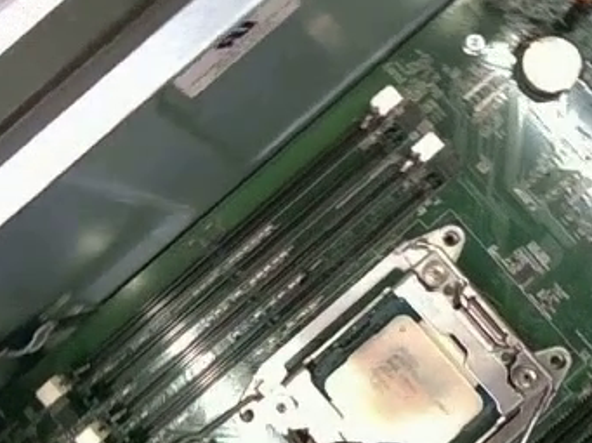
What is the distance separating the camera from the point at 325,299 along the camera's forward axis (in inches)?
9.51

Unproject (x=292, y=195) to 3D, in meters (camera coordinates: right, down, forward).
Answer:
(-0.001, -0.009, 0.242)

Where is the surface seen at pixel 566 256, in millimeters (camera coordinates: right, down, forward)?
(95, 12, 237)

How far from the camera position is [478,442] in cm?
23.1

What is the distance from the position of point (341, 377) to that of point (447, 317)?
0.135 feet

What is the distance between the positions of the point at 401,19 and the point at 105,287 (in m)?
0.136

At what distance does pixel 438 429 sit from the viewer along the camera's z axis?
22.9 centimetres

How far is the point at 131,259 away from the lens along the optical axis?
0.243 metres

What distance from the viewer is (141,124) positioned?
0.136m

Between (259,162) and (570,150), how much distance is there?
0.109 metres

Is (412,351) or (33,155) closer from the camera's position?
(33,155)

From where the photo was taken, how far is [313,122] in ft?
0.802

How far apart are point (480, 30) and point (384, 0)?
0.068 m

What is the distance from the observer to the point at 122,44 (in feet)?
0.320

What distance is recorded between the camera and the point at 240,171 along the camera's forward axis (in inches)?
9.21

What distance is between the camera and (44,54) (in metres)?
0.097

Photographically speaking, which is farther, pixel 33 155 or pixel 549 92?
pixel 549 92

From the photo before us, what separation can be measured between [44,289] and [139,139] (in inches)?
2.86

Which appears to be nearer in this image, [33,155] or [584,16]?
[33,155]

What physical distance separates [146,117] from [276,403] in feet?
0.433

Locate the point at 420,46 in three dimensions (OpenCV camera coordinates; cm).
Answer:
(4.5, -6.3, 24.3)
